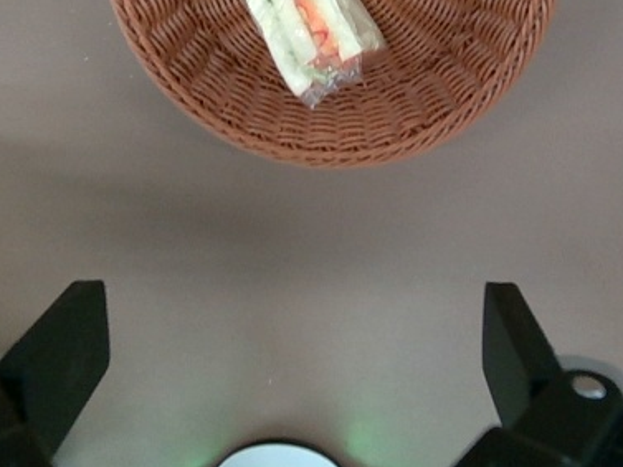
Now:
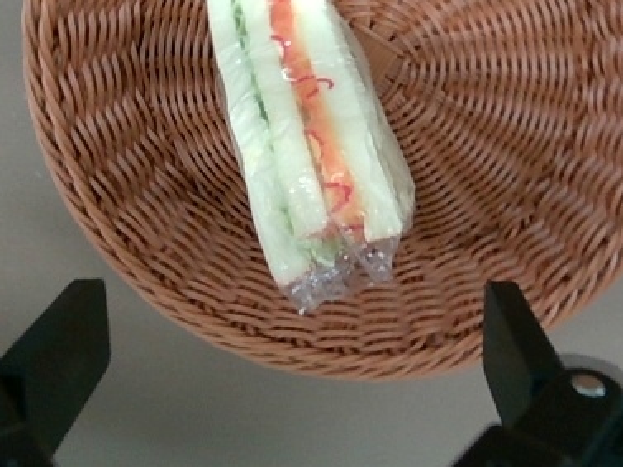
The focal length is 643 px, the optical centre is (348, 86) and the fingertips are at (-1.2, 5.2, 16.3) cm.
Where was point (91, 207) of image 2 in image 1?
[174, 84]
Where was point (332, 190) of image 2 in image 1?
[317, 35]
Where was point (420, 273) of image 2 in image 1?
[402, 91]
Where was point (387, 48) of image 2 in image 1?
out of view
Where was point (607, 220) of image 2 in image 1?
[514, 29]
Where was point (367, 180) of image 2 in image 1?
[335, 24]
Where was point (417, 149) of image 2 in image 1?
[381, 6]
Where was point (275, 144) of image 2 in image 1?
[278, 15]
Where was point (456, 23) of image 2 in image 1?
out of view
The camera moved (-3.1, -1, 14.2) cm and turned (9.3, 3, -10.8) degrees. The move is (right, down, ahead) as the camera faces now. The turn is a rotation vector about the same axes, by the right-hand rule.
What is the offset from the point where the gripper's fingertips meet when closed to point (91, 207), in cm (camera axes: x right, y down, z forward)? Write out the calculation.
Match in image 1: (174, 84)
Lens distortion: small
Corrected for the turn = (174, 84) rotated by (-9.3, -3, 10.8) degrees = (129, 153)
Parallax in y = 153 − 207 = -54 px
Pixels from centre = 153 − 86 = 67 px
Depth = (focal length × move down − pixels from centre × move ahead) / parallax = (643 × (-1) − 67 × 14.2) / (-54) = (-643 − 951.4) / (-54) = -1594.4 / (-54) = 29.5 cm
Right of the camera = (x − centre x) × depth / focal length = (91 − 348) × 29.5 / 643 = -11.8 cm
Down from the camera = (y − centre y) × depth / focal length = (207 − 86) × 29.5 / 643 = 5.6 cm
From the fingertips = (right, down, depth) − fingertips = (-11.8, 5.6, 29.5) − (-1.2, 5.2, 16.3) = (-10.6, 0.4, 13.2) cm
Is that point where the fingertips would close? no
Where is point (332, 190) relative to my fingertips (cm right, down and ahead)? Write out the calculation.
Match in image 1: (317, 35)
Lens distortion: small
Corrected for the turn = (317, 35) rotated by (-9.3, -3, 10.8) degrees = (284, 131)
Parallax in y = 131 − 190 = -59 px
Pixels from centre = 131 − 86 = 45 px
Depth = (focal length × move down − pixels from centre × move ahead) / parallax = (643 × (-1) − 45 × 14.2) / (-59) = (-643 − 639) / (-59) = -1282 / (-59) = 21.7 cm
Right of the camera = (x − centre x) × depth / focal length = (332 − 348) × 21.7 / 643 = -0.5 cm
Down from the camera = (y − centre y) × depth / focal length = (190 − 86) × 21.7 / 643 = 3.5 cm
From the fingertips = (right, down, depth) − fingertips = (-0.5, 3.5, 21.7) − (-1.2, 5.2, 16.3) = (0.7, -1.7, 5.4) cm
Is that point where the fingertips would close? no
